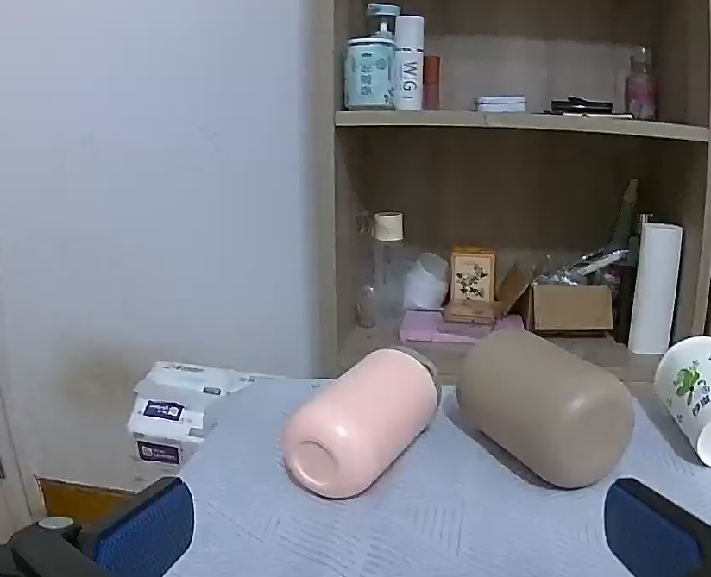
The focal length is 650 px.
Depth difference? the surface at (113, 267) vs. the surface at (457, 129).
25.5 cm
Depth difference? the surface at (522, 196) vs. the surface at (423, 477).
62.8 cm
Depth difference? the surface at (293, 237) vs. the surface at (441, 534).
85.4 cm
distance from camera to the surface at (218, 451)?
42.2 cm
